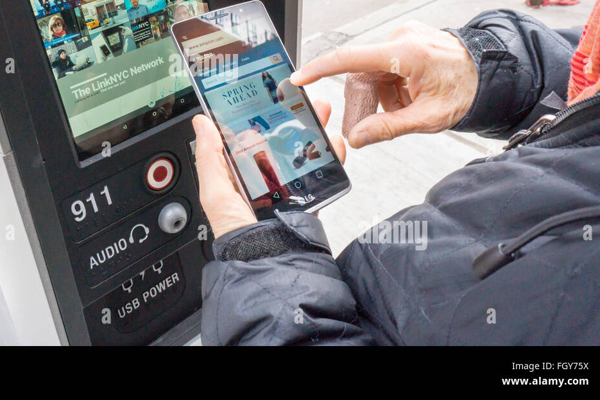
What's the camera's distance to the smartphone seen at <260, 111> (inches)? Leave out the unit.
23.8
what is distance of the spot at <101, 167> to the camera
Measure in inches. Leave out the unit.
22.9
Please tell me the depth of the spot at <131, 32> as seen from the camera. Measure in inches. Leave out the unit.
22.9
